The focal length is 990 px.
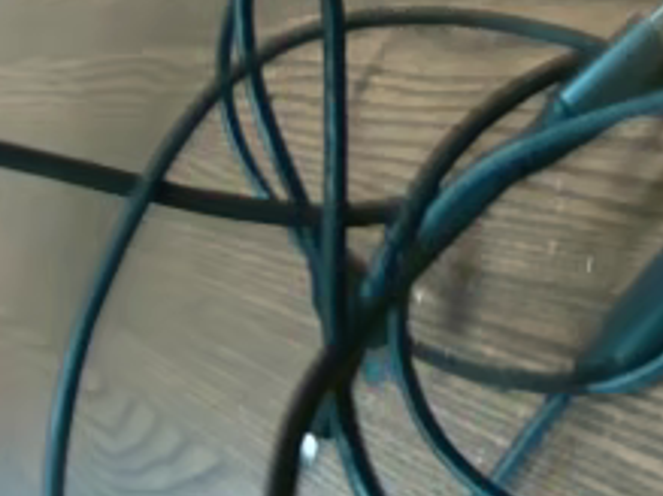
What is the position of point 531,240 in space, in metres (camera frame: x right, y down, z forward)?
(0.050, -0.002, 0.241)

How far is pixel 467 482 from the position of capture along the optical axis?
0.249 metres

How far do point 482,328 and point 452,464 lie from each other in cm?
3.5

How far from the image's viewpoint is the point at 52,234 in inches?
22.93

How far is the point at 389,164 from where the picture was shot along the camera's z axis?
0.969 ft

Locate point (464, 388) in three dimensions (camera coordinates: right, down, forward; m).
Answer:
(0.035, 0.036, 0.261)

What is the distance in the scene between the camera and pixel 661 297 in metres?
0.202

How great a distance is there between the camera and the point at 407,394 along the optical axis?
262 mm

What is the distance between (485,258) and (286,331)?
4.18 inches

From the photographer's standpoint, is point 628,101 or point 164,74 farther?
point 164,74

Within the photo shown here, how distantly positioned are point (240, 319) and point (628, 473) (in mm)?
187

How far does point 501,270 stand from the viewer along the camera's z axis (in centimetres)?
25.1

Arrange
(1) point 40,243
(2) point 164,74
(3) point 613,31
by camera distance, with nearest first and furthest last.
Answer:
(3) point 613,31, (2) point 164,74, (1) point 40,243

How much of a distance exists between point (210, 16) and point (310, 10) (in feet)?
0.285

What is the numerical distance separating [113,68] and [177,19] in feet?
0.264

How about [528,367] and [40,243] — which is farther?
[40,243]

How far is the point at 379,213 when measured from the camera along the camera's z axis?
11.47 inches

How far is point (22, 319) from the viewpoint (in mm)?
618

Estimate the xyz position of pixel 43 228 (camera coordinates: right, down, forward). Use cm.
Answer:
(-17.1, -1.3, 59.6)

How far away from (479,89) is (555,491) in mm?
104

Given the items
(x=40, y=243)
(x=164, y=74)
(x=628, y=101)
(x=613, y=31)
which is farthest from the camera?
(x=40, y=243)

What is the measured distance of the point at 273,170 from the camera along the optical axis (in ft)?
1.151

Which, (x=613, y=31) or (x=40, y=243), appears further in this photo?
(x=40, y=243)
